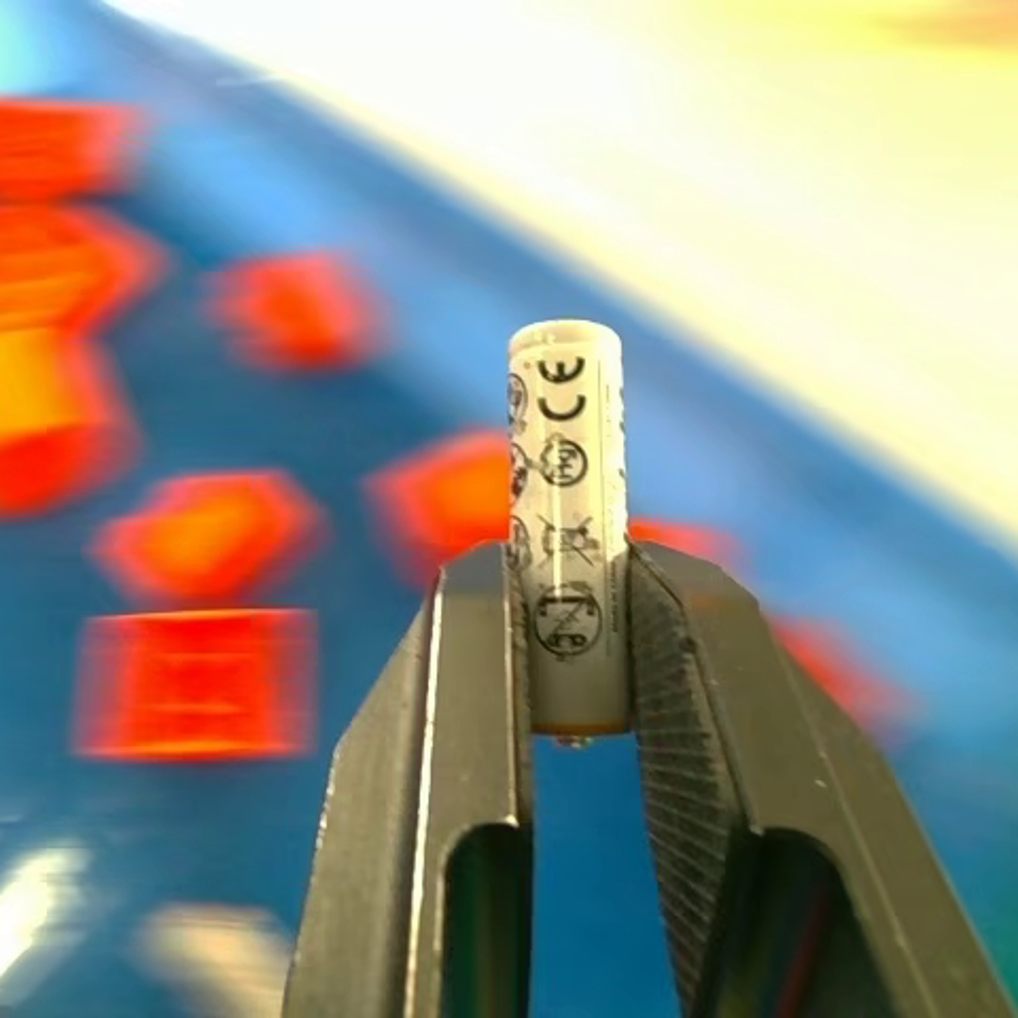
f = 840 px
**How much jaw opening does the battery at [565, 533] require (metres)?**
About 0.013 m, judging by the image.

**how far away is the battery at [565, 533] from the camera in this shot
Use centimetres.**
The depth is 9.2 cm.

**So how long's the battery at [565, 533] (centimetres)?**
Around 4.7 cm, longest side.

